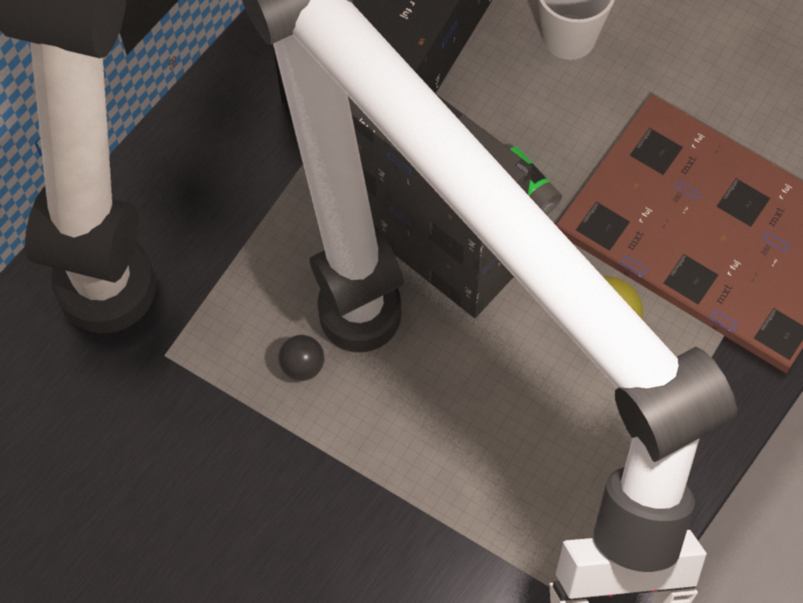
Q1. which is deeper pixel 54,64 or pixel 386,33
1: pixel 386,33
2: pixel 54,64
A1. 1

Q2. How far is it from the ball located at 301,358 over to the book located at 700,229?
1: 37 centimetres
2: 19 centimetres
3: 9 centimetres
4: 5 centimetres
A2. 1

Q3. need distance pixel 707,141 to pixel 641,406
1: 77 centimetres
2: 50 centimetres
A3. 2

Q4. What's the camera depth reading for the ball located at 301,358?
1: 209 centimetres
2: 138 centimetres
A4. 2

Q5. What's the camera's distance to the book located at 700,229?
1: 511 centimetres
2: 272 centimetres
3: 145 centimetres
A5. 3

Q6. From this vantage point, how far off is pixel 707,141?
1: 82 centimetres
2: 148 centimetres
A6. 2

